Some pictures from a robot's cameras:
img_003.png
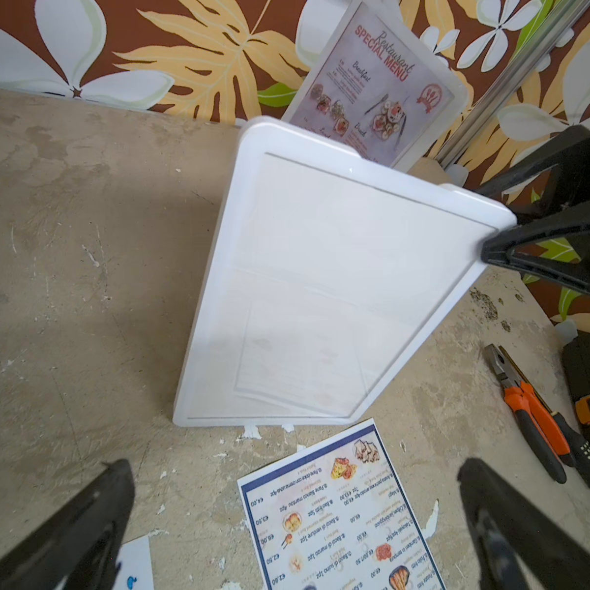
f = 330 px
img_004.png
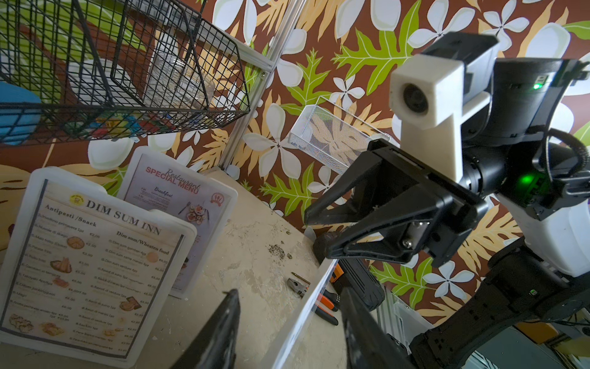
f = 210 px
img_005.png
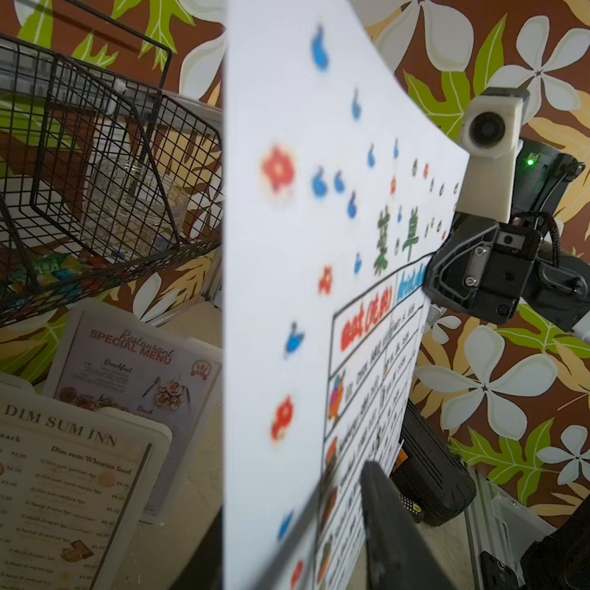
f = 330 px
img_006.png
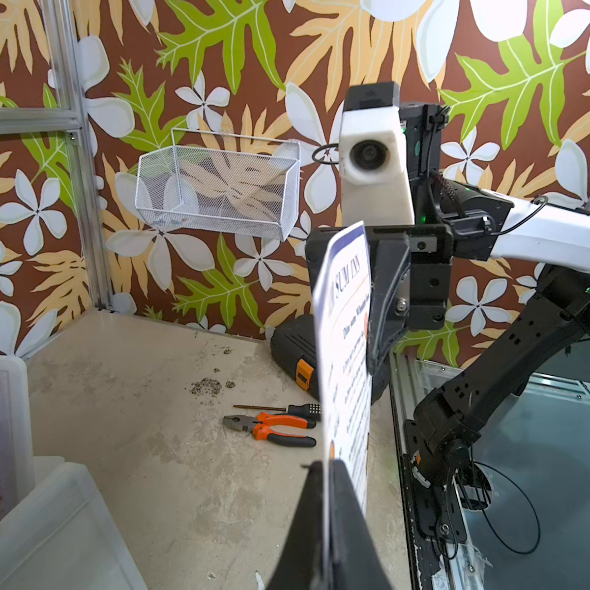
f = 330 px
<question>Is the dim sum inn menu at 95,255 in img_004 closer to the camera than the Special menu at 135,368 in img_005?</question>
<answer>yes</answer>
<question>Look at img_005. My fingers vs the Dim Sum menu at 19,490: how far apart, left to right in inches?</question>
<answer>8.9 inches left</answer>
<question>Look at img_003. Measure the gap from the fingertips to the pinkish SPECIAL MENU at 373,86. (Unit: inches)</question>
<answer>~14.4 inches</answer>
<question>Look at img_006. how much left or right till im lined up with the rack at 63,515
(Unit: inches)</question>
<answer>8.3 inches left</answer>
